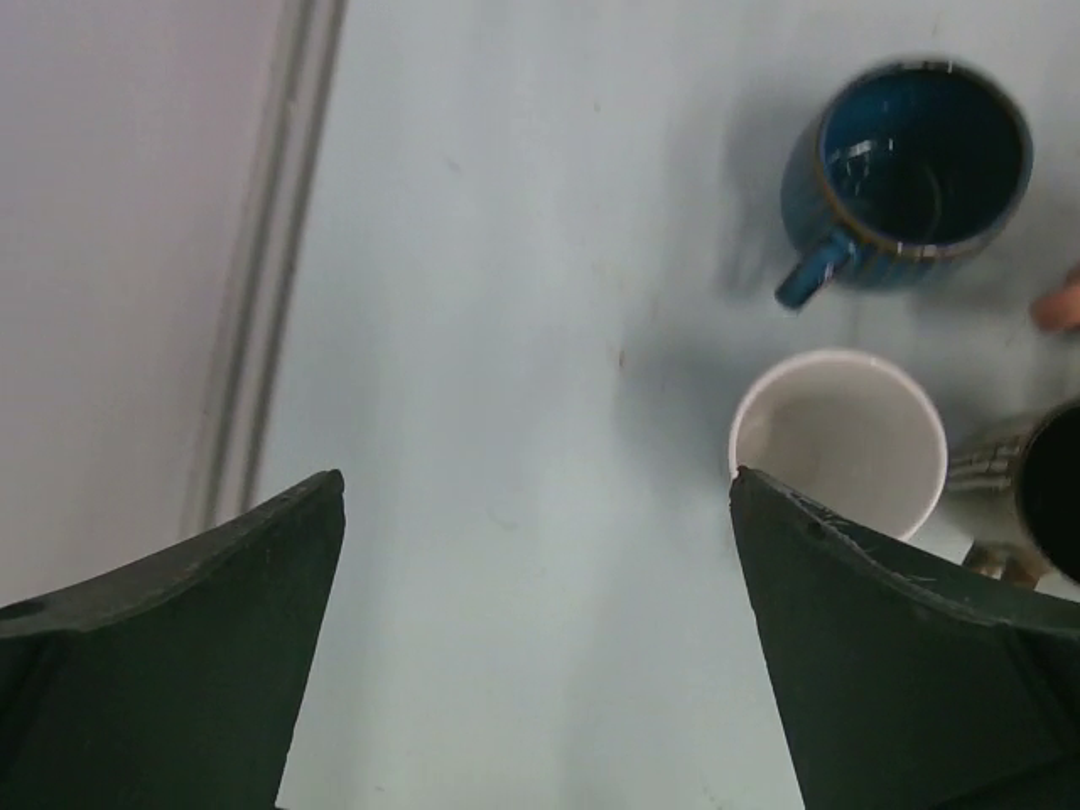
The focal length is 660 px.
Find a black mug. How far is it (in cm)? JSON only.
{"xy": [1055, 490], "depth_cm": 22.2}
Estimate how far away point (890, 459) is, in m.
0.225
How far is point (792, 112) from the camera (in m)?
0.310
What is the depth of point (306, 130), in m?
0.358
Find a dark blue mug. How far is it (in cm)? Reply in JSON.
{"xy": [912, 169], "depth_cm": 28.2}
